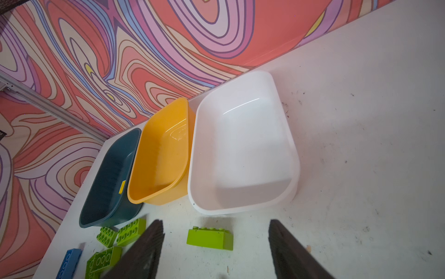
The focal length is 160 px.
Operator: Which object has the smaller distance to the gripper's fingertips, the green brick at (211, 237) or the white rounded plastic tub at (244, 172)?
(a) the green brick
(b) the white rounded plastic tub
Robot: a
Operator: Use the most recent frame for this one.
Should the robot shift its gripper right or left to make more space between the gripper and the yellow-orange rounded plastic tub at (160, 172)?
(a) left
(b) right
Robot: b
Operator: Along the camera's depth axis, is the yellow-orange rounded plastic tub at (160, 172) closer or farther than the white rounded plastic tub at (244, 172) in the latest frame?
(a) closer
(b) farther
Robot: b
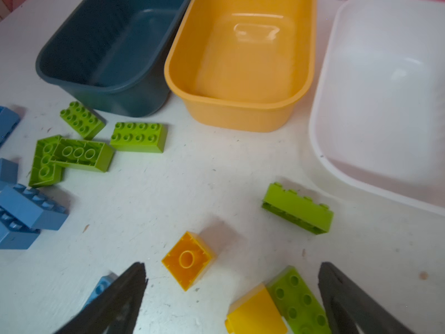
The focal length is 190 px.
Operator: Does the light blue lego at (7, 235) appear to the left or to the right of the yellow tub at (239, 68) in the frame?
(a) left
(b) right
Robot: a
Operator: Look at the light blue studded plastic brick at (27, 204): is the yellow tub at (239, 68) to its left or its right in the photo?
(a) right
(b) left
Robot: a
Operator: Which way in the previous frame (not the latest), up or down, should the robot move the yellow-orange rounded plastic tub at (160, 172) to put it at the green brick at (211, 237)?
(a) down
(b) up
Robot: a
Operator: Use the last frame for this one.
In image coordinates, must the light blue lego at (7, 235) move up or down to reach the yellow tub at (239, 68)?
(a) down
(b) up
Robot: b
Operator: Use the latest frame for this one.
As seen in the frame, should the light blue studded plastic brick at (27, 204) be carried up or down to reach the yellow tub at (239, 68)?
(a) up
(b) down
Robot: a
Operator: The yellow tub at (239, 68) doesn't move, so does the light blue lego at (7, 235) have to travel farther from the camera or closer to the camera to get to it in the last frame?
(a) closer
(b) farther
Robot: b
